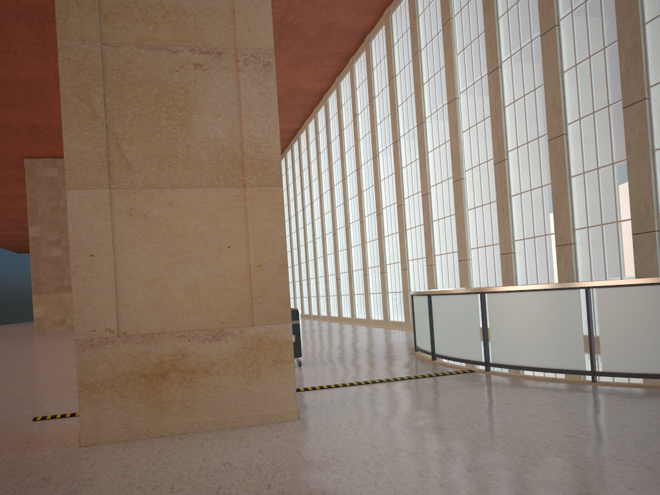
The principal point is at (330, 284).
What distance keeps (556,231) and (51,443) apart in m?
16.1

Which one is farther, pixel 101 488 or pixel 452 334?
pixel 452 334

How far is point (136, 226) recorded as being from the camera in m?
8.07

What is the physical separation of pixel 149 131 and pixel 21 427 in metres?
5.29

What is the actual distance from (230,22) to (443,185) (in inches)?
758

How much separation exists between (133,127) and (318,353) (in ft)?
36.5

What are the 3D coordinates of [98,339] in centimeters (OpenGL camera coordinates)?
(-319, -75, -786)

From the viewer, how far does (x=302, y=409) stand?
30.5ft

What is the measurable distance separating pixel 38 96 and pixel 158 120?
128 feet

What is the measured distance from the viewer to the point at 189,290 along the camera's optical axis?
27.0ft

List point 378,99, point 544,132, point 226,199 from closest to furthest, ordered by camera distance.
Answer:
point 226,199 < point 544,132 < point 378,99

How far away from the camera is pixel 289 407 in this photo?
8.53 m

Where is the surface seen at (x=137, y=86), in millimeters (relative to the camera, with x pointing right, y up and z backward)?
(-2744, 2827, -8135)

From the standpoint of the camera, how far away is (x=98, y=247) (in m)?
7.90

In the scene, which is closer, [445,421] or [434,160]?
[445,421]

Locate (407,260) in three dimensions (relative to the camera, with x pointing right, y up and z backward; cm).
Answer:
(417, 131, -3090)

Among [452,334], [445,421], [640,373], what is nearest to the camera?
[445,421]

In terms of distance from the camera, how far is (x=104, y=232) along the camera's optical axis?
7925 mm

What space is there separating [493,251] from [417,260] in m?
7.38

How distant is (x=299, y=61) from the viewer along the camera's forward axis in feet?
124

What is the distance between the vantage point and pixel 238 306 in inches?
331

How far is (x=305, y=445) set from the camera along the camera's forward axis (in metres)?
7.08

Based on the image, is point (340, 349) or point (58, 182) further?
point (58, 182)
